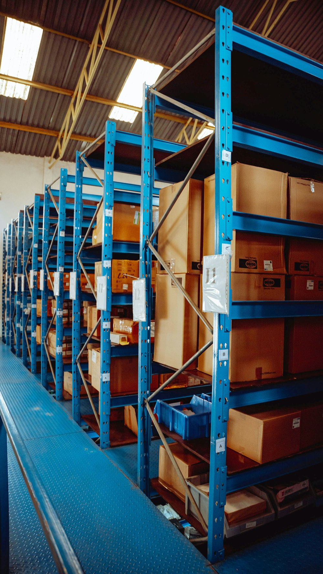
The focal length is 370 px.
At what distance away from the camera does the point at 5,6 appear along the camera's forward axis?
731 cm

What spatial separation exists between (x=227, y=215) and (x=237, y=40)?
3.66ft

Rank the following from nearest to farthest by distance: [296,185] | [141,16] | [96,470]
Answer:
1. [296,185]
2. [96,470]
3. [141,16]

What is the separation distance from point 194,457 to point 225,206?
6.81 feet

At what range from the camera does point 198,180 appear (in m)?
2.90

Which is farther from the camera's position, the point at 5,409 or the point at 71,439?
the point at 71,439

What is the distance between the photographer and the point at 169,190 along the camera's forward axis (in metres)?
3.17

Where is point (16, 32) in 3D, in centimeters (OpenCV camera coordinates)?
(-316, -554, 795)

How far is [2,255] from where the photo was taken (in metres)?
12.1

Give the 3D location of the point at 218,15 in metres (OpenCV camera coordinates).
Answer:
(0.36, -1.69, 2.28)

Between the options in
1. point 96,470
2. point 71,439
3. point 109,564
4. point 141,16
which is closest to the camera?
point 109,564

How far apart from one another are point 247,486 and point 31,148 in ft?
38.1

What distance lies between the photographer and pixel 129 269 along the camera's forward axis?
4566 millimetres

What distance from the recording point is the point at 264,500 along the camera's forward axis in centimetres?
276

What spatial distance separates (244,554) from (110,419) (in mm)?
2877

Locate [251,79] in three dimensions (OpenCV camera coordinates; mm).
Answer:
(673, -1554, 2744)

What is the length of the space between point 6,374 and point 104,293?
4468 millimetres

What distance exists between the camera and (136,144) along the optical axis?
13.8 feet

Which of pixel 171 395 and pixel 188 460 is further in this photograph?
pixel 171 395

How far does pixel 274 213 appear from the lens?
2.79m

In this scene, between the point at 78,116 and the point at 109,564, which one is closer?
the point at 109,564

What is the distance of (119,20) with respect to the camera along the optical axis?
7.71 metres

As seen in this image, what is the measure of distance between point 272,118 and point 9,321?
9.23 metres
